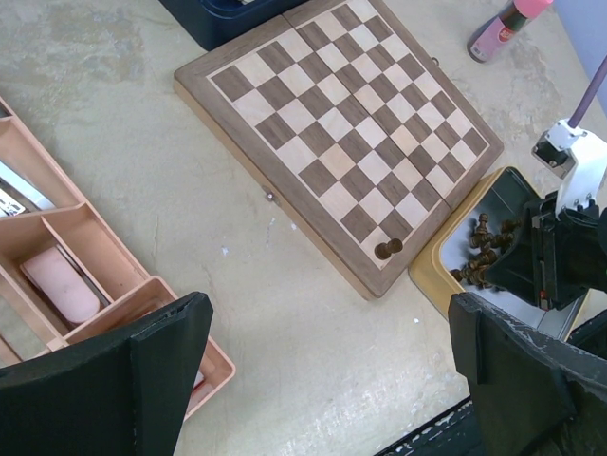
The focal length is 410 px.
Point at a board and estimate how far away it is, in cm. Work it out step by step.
Location: (345, 116)
Edge pixels: (262, 27), (440, 224)
Apparent size = sqrt((440 - 262)^2 + (224 - 27)^2) = 266 px
Physical size: about 28.3 cm
Depth = focal length * physical size / apparent size = 410 * 28.3 / 266 = 43.6 cm
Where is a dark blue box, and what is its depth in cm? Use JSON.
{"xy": [211, 32], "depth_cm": 39.4}
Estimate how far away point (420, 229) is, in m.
0.442
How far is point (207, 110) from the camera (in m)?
0.376
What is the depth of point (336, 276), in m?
0.413
